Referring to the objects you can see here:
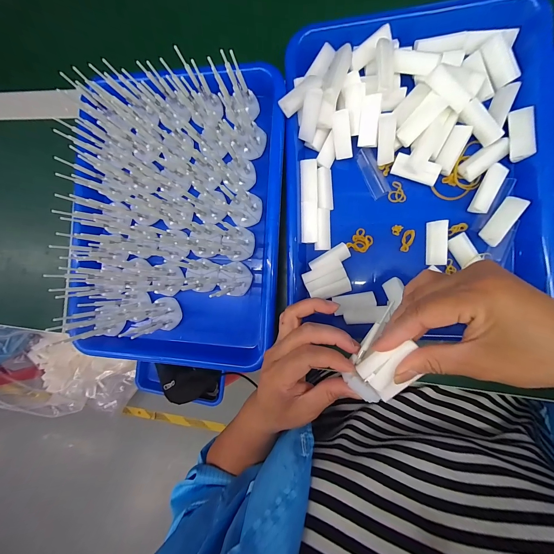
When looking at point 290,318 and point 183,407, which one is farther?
point 183,407

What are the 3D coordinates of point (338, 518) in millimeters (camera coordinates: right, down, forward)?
(45, 176, 189)

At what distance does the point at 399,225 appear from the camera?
28.2 cm

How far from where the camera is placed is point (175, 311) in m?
0.309

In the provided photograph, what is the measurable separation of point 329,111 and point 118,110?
0.762 feet

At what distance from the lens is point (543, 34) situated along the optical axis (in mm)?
242

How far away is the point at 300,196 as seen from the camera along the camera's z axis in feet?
0.934

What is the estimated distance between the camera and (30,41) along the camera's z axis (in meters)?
0.635

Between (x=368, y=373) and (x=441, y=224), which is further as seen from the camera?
(x=441, y=224)

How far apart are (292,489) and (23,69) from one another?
3.313 ft

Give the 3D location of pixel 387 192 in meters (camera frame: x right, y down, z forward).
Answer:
(0.122, -0.093, 0.286)

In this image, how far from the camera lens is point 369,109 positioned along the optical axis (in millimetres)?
260

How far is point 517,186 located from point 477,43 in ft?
0.482

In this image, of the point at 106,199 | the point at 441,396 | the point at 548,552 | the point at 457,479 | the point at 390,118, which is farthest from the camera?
the point at 106,199

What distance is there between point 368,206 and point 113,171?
0.300 m

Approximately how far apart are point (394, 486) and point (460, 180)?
295 millimetres

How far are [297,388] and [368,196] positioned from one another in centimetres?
21.8

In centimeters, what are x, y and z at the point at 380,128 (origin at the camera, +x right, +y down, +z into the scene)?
(10.4, -14.9, 25.9)

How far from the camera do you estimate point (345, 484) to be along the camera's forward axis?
0.677 ft

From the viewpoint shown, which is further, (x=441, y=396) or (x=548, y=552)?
(x=441, y=396)

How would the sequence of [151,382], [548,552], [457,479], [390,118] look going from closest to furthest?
[548,552] < [457,479] < [390,118] < [151,382]

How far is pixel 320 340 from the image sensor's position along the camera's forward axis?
0.213 metres

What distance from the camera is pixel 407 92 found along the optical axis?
0.269m
